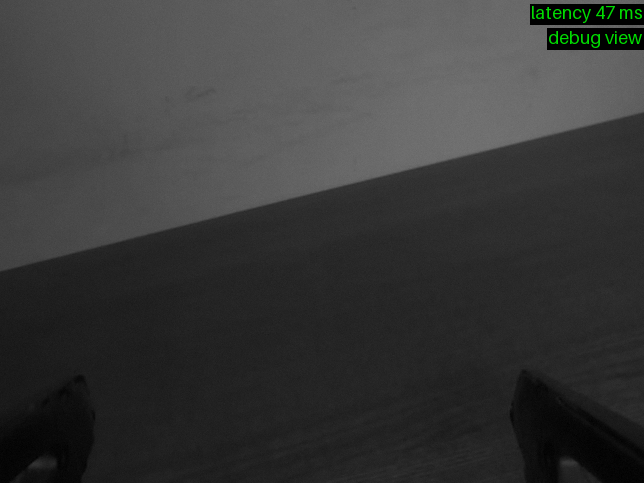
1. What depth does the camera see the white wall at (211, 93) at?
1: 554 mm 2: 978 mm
1: 554 mm
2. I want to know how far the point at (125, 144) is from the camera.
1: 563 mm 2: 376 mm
1: 563 mm
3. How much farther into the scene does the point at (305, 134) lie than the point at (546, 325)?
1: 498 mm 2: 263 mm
2: 263 mm
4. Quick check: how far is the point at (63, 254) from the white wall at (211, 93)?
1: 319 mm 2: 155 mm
1: 319 mm
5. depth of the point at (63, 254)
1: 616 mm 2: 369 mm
1: 616 mm
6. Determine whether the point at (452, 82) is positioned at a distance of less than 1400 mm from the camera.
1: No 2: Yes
2: Yes
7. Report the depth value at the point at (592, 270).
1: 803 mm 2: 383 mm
2: 383 mm
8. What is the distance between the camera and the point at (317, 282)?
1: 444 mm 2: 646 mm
1: 444 mm
